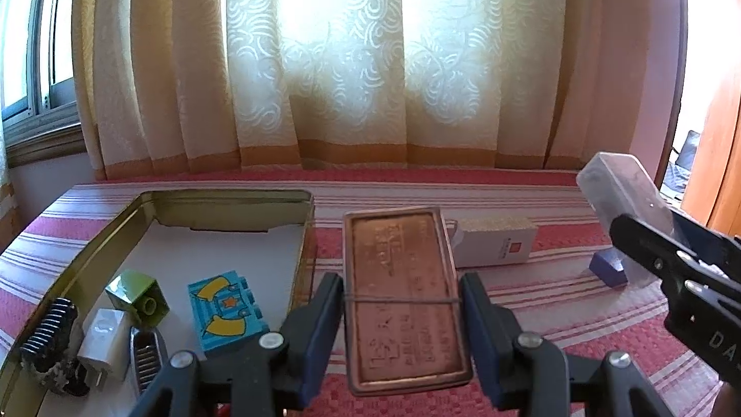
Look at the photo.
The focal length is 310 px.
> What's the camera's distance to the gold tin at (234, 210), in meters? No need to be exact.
0.27 meters
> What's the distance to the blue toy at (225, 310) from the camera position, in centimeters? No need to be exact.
16 centimeters
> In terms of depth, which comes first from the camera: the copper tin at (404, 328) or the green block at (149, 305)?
the copper tin
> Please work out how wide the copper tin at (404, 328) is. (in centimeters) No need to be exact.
4 centimeters
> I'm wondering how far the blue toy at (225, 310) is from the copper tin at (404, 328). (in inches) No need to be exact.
5 inches
